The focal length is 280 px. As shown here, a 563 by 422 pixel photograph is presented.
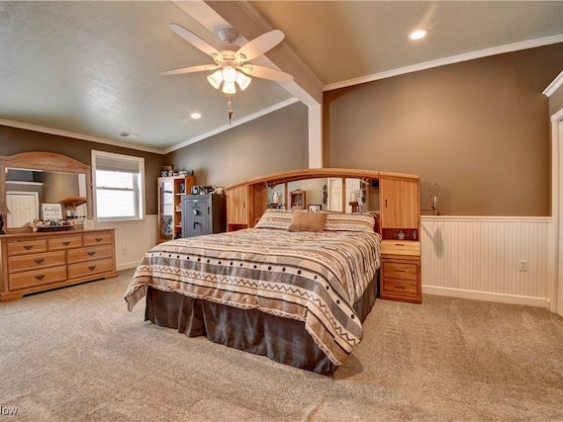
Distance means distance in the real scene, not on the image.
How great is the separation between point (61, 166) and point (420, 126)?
5.46 metres

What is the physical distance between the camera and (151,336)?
8.32 ft

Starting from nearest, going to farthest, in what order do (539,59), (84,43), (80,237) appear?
(84,43)
(539,59)
(80,237)

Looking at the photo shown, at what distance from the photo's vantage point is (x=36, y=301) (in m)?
3.52

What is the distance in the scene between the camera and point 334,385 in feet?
5.97

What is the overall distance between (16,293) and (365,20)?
5.23 meters

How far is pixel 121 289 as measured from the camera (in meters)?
4.06

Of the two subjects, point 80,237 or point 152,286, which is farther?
point 80,237

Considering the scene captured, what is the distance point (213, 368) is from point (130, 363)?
0.64 metres

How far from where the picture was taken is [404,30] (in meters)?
2.98

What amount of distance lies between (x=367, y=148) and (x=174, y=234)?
4044 mm

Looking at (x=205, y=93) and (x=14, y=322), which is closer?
(x=14, y=322)

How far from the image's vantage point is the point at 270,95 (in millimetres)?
4397

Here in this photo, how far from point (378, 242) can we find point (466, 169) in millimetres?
1448

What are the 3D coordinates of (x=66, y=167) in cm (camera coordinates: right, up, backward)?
(-350, 71, -460)

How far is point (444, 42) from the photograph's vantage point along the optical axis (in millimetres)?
3225

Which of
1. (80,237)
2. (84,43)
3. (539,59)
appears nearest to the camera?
(84,43)

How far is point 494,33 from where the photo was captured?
10.0 ft

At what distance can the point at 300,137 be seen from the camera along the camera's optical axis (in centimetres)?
466

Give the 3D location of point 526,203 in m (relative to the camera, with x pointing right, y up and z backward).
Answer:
(2.83, 0.09, -3.29)

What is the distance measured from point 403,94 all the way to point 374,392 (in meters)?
3.63

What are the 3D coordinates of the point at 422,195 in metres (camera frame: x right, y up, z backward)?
(1.88, 0.21, -3.82)

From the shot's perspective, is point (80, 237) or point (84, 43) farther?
point (80, 237)
